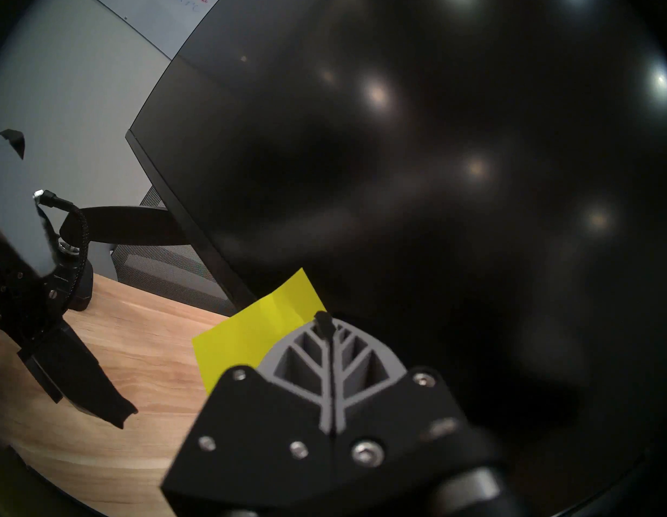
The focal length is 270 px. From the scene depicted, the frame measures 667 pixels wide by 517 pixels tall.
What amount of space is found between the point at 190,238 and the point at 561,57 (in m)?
0.240

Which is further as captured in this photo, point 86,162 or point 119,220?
point 86,162

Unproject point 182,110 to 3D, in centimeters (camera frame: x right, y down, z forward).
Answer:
(-15.7, -15.3, 24.5)

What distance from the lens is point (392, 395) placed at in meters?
0.068

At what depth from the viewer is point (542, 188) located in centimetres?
8.5

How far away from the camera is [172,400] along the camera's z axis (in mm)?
294

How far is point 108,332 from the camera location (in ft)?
0.984

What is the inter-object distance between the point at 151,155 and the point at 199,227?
15.5cm

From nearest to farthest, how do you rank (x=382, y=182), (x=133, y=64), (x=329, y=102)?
(x=382, y=182) < (x=329, y=102) < (x=133, y=64)

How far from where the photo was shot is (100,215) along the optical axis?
27.7 cm

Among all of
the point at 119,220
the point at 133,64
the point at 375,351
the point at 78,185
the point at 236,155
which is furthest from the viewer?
the point at 78,185

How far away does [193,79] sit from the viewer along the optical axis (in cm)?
25.2

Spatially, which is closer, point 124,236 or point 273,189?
point 273,189

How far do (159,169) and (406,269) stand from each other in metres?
0.259

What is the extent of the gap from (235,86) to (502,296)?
23.9cm

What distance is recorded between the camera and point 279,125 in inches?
6.33

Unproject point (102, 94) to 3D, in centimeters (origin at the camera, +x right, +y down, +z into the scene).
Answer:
(-110.9, -77.9, 98.3)

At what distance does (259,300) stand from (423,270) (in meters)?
0.083

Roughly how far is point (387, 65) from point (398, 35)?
0.023 meters

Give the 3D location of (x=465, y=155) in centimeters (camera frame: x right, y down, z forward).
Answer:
(5.4, -4.2, 10.1)

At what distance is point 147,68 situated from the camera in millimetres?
1059

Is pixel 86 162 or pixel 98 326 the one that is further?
pixel 86 162

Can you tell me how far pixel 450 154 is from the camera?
0.344ft
